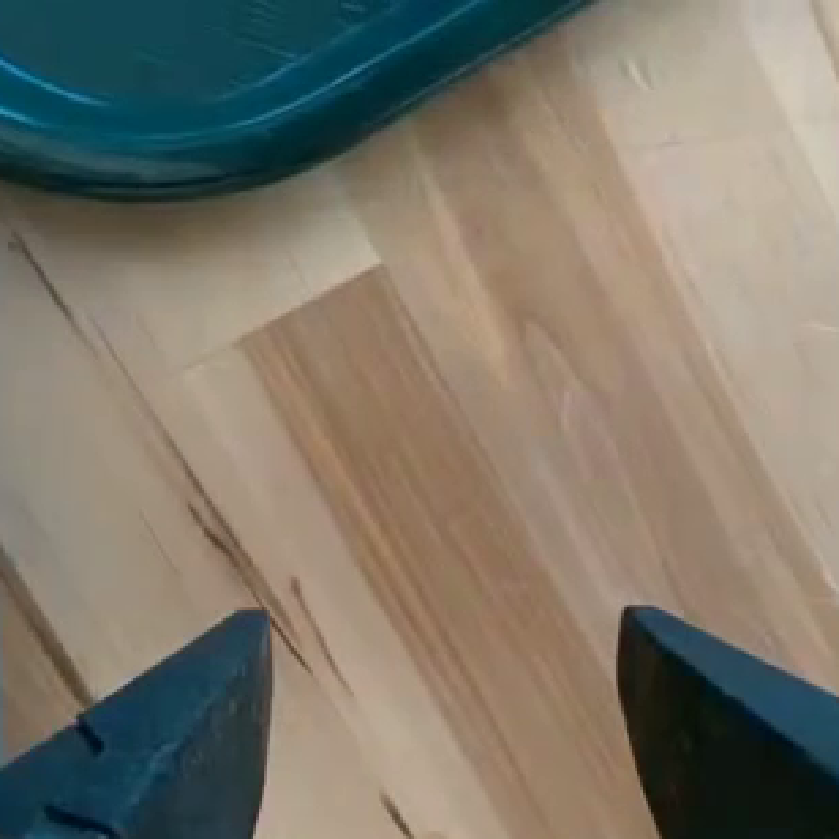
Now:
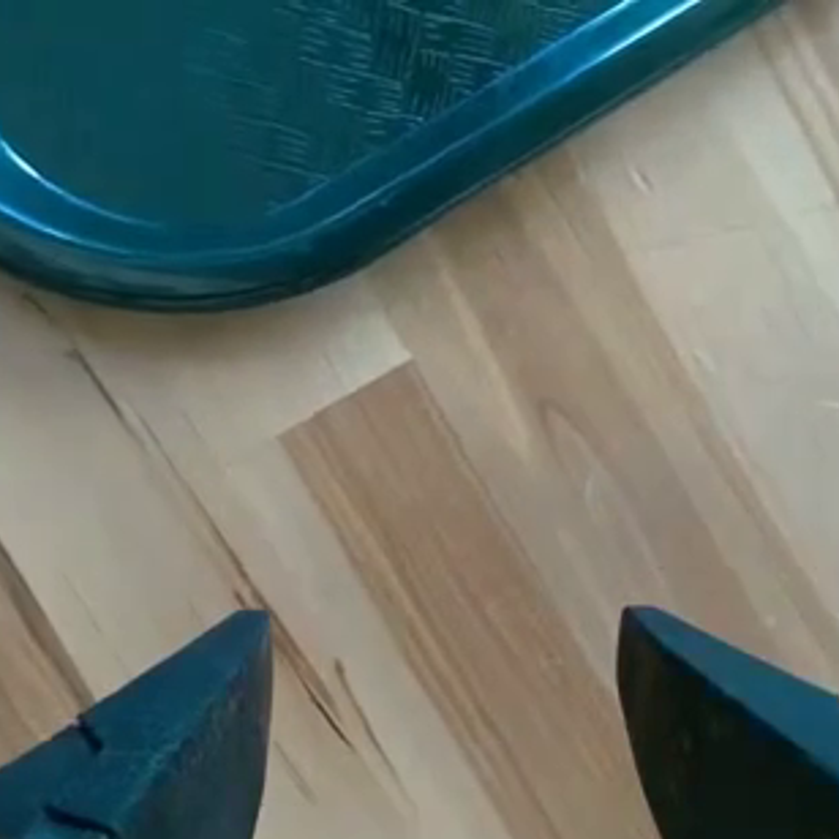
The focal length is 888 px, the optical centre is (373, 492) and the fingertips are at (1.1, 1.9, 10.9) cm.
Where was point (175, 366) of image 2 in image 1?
[127, 263]
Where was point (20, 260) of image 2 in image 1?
out of view
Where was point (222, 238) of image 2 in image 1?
[178, 119]
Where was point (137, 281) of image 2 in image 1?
[83, 166]
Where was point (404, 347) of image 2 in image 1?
[374, 248]
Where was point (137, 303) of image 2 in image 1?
[83, 191]
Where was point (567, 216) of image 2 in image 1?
[556, 108]
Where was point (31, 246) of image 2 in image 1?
out of view
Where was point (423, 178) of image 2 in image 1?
[402, 59]
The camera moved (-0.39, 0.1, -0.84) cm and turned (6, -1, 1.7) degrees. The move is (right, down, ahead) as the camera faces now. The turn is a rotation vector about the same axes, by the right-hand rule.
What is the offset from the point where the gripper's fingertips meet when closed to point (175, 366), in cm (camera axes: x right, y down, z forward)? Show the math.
In image 1: (127, 263)
Lens distortion: small
Corrected for the turn = (127, 263) rotated by (-6, 1, -1.7) degrees = (143, 368)
Parallax in x = 143 - 175 = -32 px
Pixels from centre = 143 - 373 = -230 px
Depth = (focal length * move right - pixels from centre * move ahead) / parallax = (888 * (-0.39) - (-230) * (-0.84)) / (-32) = (-346.32 - 193.2) / (-32) = -539.52 / (-32) = 16.9 cm
Right of the camera = (x - centre x) * depth / focal length = (175 - 373) * 16.9 / 888 = -3.8 cm
Down from the camera = (y - centre y) * depth / focal length = (366 - 492) * 16.9 / 888 = -2.4 cm
From the fingertips = (right, down, depth) - fingertips = (-3.8, -2.4, 16.9) - (1.1, 1.9, 10.9) = (-4.9, -4.3, 6.0) cm
Would closing now pinch that exact spot? no
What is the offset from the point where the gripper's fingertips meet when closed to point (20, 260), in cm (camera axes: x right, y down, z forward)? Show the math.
In image 1: out of view, so can't triangulate
Estimated depth ≈ 15.7 cm
Right of the camera = (x - centre x) * depth / focal length = (20 - 373) * 15.7 / 888 = -6.2 cm
Down from the camera = (y - centre y) * depth / focal length = (260 - 492) * 15.7 / 888 = -4.1 cm
From the fingertips = (right, down, depth) - fingertips = (-6.2, -4.1, 15.7) - (1.1, 1.9, 10.9) = (-7.3, -6.0, 4.8) cm
Would closing now pinch that exact spot? no
